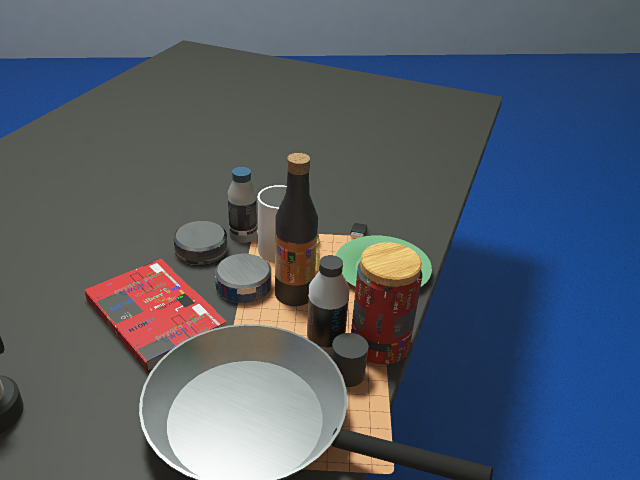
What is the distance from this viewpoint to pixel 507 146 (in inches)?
117.08

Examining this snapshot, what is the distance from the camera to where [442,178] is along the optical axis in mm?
1283

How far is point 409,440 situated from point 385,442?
3.125 feet

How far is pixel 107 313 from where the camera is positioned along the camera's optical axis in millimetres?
880

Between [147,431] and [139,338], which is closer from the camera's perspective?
[147,431]

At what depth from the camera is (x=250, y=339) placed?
0.838m

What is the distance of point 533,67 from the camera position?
3.897 m

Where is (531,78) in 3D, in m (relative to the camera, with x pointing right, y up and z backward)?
(1.247, 0.952, -3.737)

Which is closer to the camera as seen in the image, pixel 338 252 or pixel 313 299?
pixel 313 299

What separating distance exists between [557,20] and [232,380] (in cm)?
390.5

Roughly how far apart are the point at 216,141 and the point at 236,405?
73.3cm

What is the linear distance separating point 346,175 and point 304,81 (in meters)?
0.509

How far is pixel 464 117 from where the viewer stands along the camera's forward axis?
1.538 metres

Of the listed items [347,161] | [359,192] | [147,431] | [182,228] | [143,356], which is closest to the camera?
[147,431]

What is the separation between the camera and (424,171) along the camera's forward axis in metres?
1.304

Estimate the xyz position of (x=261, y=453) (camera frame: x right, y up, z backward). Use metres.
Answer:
(-0.067, -0.244, -0.724)

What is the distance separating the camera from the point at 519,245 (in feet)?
7.569
